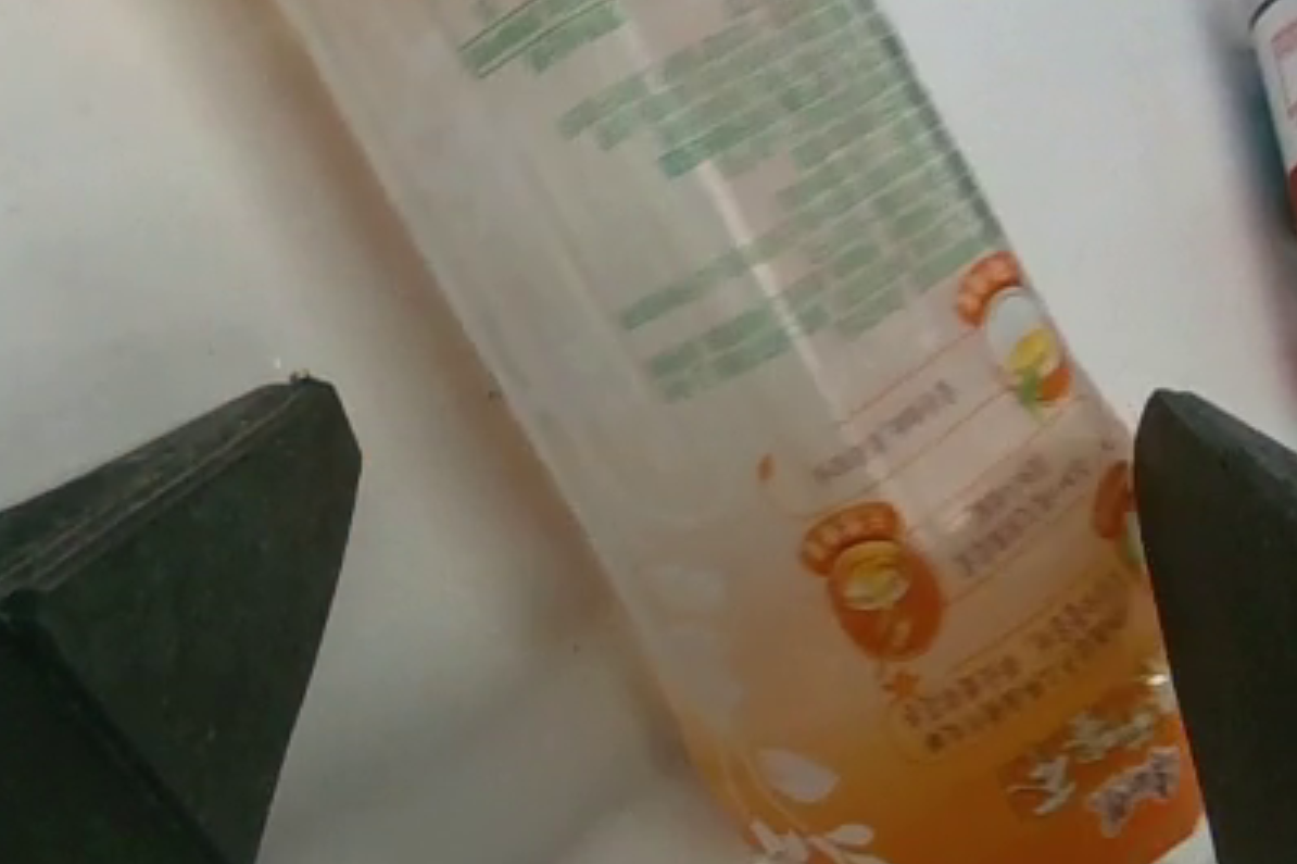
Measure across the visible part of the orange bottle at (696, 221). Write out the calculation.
Physical size: about 5.3 cm
Edges: (475, 343), (926, 96)
Size in the image = sqrt((926 - 475)^2 + (343 - 96)^2) = 514 px
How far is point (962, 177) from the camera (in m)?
0.151
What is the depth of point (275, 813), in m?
0.146
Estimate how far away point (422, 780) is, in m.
0.157
